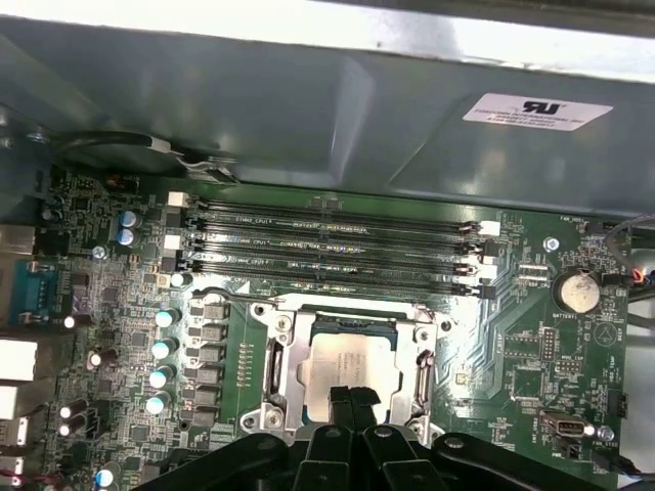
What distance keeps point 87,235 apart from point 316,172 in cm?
12.0

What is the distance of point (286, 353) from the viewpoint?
197 millimetres

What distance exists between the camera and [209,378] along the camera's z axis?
0.639ft

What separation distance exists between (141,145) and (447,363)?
172mm

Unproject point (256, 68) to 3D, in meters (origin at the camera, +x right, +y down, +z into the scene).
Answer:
(-0.016, -0.042, 0.093)

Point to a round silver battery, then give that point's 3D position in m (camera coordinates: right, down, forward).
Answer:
(575,291), at (0.126, 0.021, 0.203)

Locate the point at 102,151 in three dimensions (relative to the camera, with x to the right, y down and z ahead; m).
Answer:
(-0.091, -0.040, 0.164)

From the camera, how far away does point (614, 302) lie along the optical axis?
21.0cm

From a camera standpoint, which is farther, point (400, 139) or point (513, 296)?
point (513, 296)

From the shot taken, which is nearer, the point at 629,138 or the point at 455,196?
the point at 629,138

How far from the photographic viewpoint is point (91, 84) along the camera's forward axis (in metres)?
0.113

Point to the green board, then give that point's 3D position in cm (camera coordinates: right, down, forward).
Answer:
(532, 348), at (10.7, 5.1, 20.7)

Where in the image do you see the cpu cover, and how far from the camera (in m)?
(294, 358), 0.196 m

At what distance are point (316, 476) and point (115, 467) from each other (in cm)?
15.6

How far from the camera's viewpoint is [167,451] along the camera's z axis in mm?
199

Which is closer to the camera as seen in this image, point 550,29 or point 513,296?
point 550,29

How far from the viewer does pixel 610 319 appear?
0.209 meters

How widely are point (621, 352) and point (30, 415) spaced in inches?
11.48

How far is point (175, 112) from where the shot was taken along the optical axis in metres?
0.129

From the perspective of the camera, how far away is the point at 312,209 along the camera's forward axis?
0.205 meters
